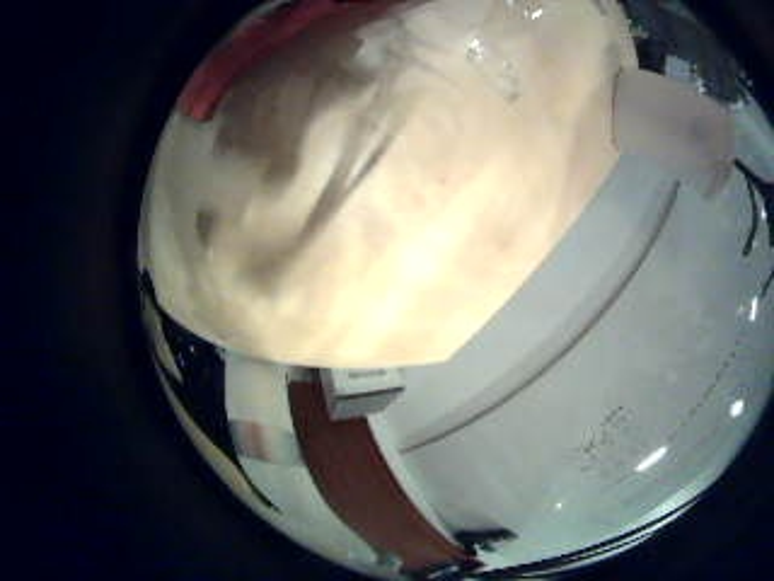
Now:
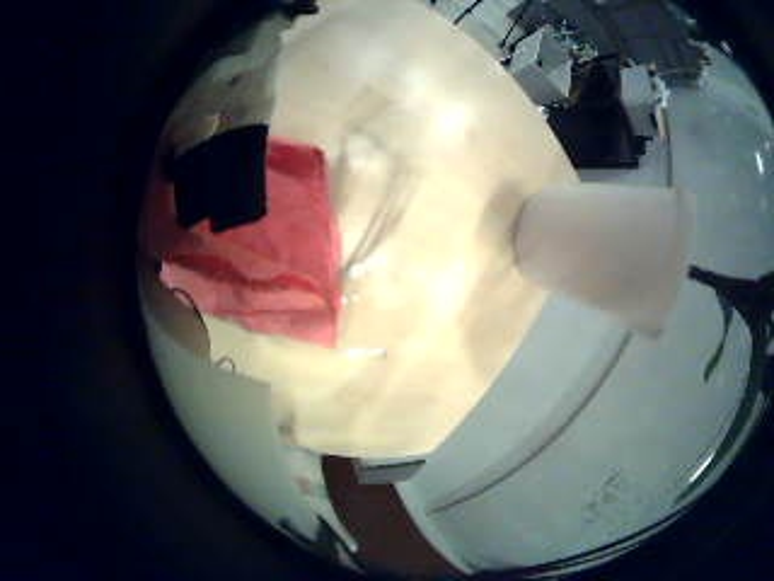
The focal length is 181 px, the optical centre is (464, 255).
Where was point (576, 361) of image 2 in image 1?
[585, 283]
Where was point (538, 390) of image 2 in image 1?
[541, 309]
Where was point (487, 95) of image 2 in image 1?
out of view
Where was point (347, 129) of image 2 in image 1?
out of view
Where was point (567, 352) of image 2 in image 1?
[576, 272]
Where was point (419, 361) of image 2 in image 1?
[532, 149]
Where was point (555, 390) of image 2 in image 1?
[559, 310]
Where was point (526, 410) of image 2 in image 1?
[525, 329]
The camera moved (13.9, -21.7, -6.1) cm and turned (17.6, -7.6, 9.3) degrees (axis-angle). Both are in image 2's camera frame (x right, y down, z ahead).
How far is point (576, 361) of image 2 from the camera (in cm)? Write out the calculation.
In image 1: (585, 283)
Lens distortion: too large to triangulate
Estimated depth: about 57.4 cm
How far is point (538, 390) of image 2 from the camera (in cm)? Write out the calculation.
In image 1: (541, 309)
Lens distortion: too large to triangulate
Estimated depth: about 62.1 cm
